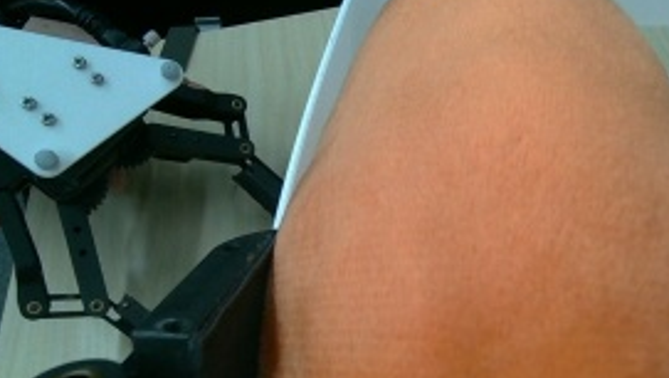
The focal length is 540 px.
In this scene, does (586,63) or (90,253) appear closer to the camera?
(586,63)

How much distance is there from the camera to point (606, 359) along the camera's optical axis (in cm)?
5.6

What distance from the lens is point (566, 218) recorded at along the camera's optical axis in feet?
0.197

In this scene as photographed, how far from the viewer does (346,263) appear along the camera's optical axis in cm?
6.9

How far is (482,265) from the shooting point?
0.061m

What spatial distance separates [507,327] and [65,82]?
185mm

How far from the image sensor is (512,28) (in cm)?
7.5

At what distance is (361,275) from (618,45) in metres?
0.050

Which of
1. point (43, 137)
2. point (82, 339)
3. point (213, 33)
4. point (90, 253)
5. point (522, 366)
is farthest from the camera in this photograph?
point (213, 33)

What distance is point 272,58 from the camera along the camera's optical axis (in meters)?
0.384

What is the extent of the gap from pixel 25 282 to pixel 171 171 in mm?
120

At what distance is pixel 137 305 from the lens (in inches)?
9.74

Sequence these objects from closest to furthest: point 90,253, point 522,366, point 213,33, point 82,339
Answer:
point 522,366
point 90,253
point 82,339
point 213,33

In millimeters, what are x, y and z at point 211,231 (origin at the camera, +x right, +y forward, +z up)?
(-68, 311, -24)

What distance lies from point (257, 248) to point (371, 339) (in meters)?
0.033

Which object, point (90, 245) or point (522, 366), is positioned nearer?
point (522, 366)

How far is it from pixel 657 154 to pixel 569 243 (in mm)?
18

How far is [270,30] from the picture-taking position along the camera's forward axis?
0.401 meters

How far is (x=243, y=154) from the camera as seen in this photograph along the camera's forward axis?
27.9cm

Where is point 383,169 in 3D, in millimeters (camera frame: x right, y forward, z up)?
(7, 71, 3)

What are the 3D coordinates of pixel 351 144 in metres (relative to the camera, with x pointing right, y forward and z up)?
(0.003, 0.078, 0.006)

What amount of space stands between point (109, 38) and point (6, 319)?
6.76 inches
